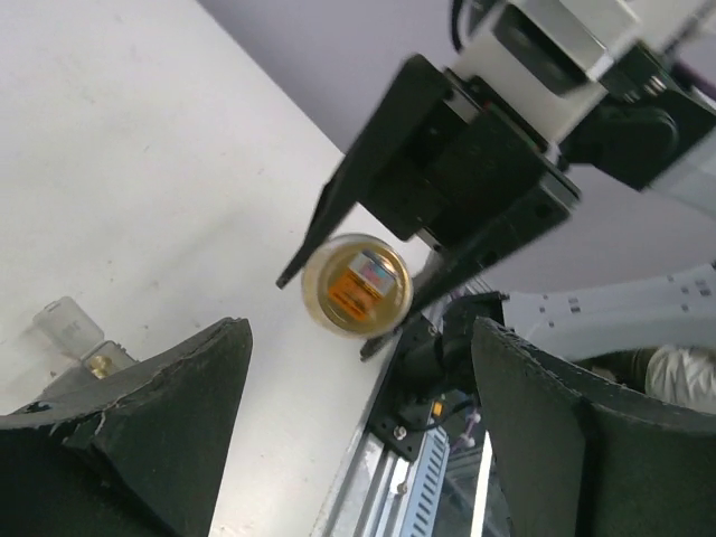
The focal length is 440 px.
Operator: camera to the surface at (322, 469) distance pls
[millimeters] Format: JSON
Robot: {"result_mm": 396}
Operator: What distance is the surface at (545, 231) from the camera at in millimeters? Format: JSON
Robot: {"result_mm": 195}
Operator: How far does the surface at (469, 167) lie from the point of view of this shot in millimeters? Format: JSON
Robot: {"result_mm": 212}
Operator: Which of the surface at (366, 487) and the surface at (391, 212) is at the front, depth-wise? Format: JSON
Robot: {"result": "surface at (391, 212)"}
